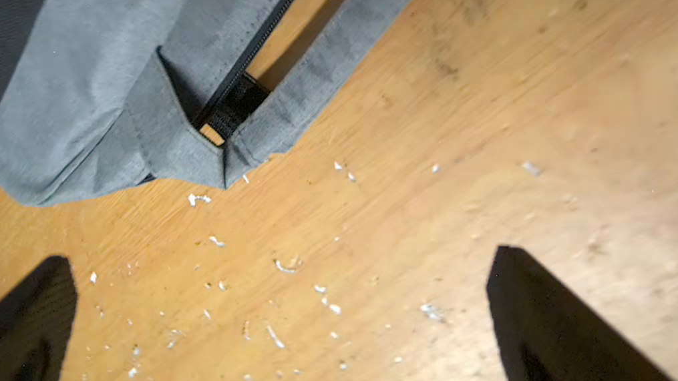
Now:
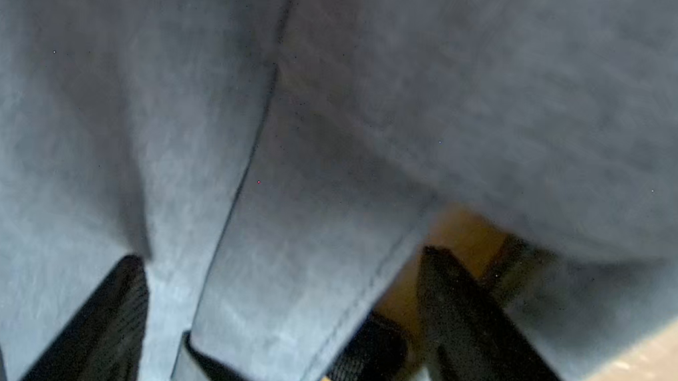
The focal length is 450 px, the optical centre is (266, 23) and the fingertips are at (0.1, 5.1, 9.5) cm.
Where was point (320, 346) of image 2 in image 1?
[239, 42]
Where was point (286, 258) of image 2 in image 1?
out of view
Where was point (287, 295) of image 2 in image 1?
out of view
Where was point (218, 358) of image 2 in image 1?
[172, 61]
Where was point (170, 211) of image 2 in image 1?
out of view
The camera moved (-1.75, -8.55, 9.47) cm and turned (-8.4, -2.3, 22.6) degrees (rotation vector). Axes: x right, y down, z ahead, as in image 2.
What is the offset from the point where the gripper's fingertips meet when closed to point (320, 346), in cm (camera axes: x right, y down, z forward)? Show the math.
Match in image 1: (239, 42)
Lens distortion: small
Without the rotation = (239, 42) rotated by (8.4, 2.3, -22.6) degrees = (253, -17)
Disparity in y = -17 − 346 = -363 px
Pixels from centre = -17 − 23 = -40 px
Depth = (focal length × move down − pixels from centre × move ahead) ÷ disparity = (450 × (-8.55) − (-40) × 9.47) ÷ (-363) = (-3847.5 − (-378.8)) ÷ (-363) = -3468.7 ÷ (-363) = 9.6 cm
Right of the camera ≈ 1.1 cm
Down from the camera ≈ 6.4 cm
Offset = (right, down, depth) − fingertips = (1.1, 6.4, 9.6) − (0.1, 5.1, 9.5) = (1.0, 1.3, 0.1) cm
If I closed now, would that point be between the fingertips? maybe
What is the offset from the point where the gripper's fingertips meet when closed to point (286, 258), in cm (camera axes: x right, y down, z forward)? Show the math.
Match in image 1: out of view, so can't triangulate
Estimated depth ≈ 8.8 cm
Right of the camera ≈ 0.4 cm
Down from the camera ≈ 4.3 cm
Offset = (right, down, depth) − fingertips = (0.4, 4.3, 8.8) − (0.1, 5.1, 9.5) = (0.3, -0.8, -0.7) cm
If I closed now, would that point be between the fingertips? maybe
